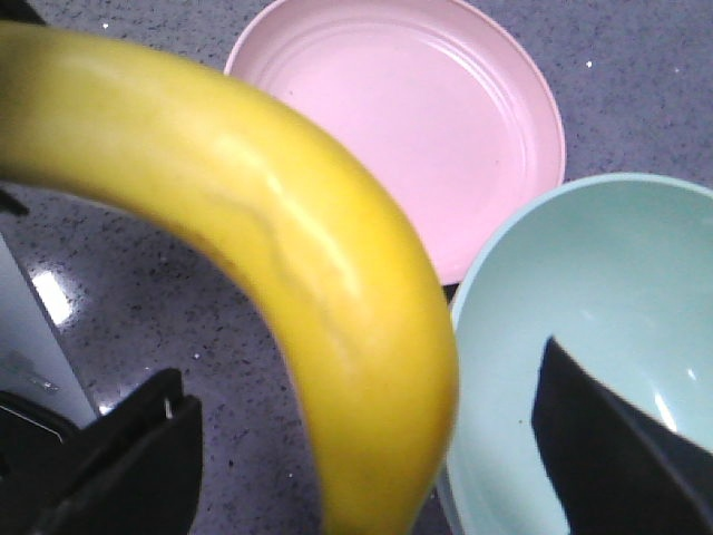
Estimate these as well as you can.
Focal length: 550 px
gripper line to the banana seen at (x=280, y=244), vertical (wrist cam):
up 4 centimeters
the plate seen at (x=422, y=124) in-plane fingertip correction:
right 4 centimeters and up 3 centimeters
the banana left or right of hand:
left
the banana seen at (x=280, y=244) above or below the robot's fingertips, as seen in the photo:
above
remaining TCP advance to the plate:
24 centimeters
